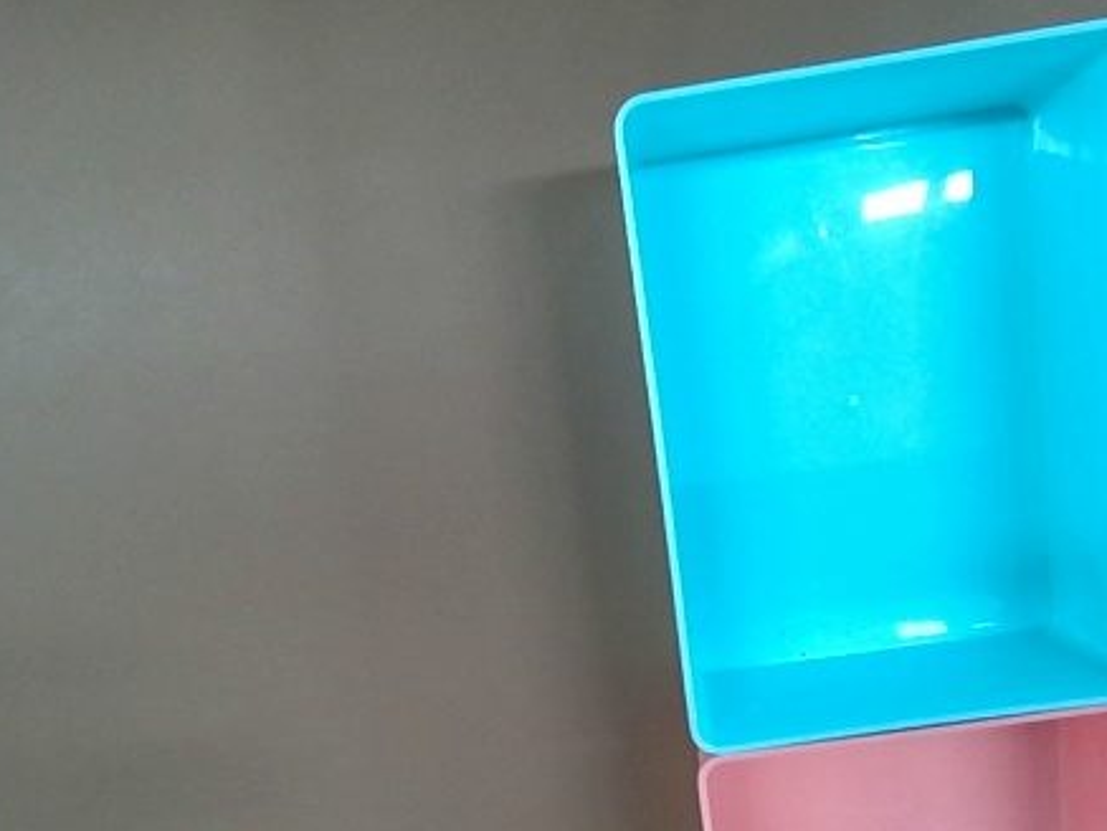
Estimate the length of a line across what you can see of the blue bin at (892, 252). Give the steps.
Physical size ≈ 31.0 cm
Edges: (878, 59), (962, 720)
Size in pixels = √((962 - 878)² + (720 - 59)²) = 666 px
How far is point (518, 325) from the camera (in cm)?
54.4
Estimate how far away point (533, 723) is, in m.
0.583
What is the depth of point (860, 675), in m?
0.546
